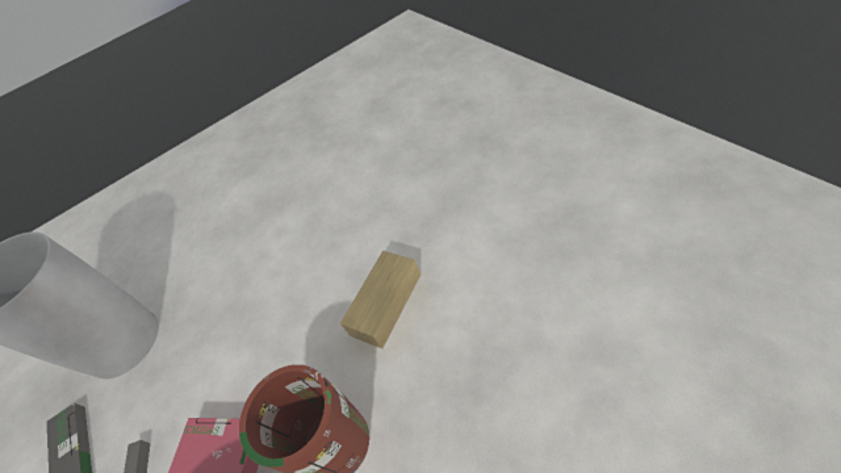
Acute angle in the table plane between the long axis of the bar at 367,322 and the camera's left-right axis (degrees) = 64
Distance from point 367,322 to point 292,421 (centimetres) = 8.7
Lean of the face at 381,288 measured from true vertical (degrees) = 90
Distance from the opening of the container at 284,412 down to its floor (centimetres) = 7.6
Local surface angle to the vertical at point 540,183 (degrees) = 90
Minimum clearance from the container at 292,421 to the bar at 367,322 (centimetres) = 4.8
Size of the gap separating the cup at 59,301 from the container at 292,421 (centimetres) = 18.1
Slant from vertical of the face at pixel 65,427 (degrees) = 90
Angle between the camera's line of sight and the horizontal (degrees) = 51
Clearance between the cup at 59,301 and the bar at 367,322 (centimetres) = 19.5
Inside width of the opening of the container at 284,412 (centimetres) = 4.9
